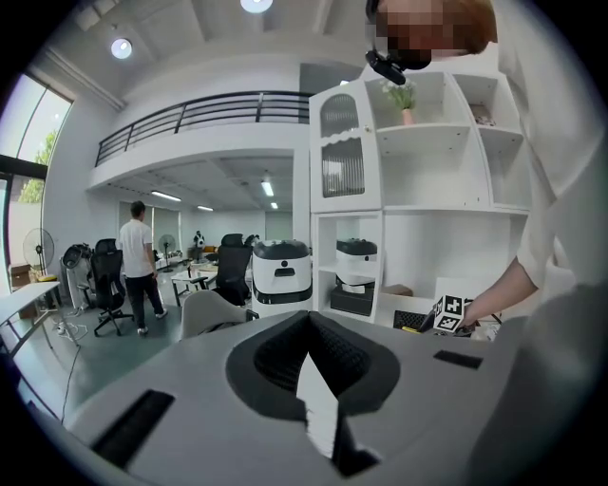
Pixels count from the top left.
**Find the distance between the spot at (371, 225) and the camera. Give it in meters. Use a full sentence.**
From the look of it, the spot at (371, 225) is 1.71 metres from the camera.

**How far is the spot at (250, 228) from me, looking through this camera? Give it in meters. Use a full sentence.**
In camera coordinates, the spot at (250, 228) has a depth of 4.55 metres.

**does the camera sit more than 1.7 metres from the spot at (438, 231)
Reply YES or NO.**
NO

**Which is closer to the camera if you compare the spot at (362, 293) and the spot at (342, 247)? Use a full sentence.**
Of the two, the spot at (362, 293) and the spot at (342, 247), the one nearest the camera is the spot at (362, 293).

